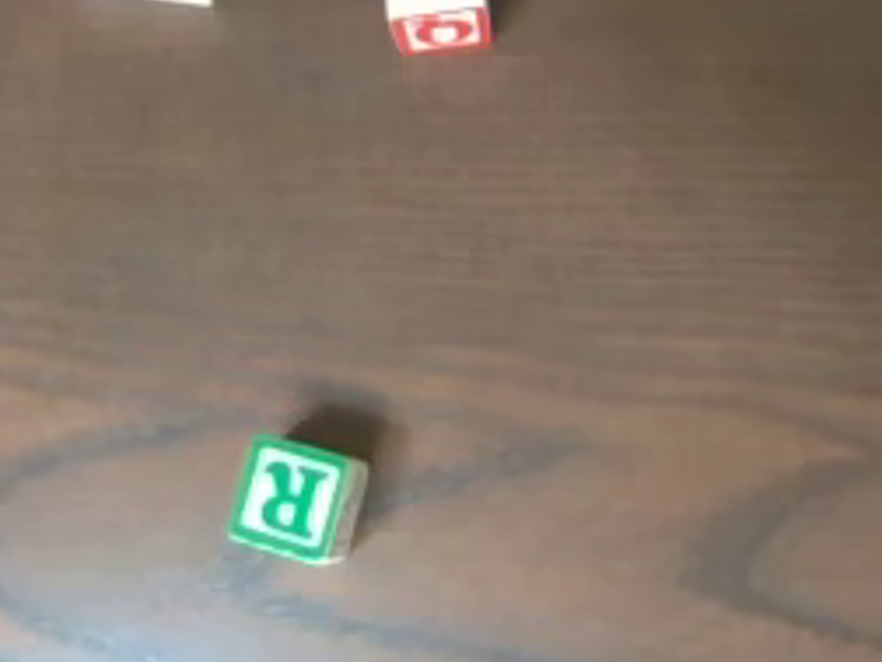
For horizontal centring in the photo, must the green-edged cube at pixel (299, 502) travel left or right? Right
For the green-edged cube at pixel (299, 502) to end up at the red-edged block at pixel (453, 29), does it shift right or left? Right
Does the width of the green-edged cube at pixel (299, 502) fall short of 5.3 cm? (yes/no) Yes
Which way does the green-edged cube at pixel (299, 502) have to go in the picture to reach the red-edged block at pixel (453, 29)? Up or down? Up
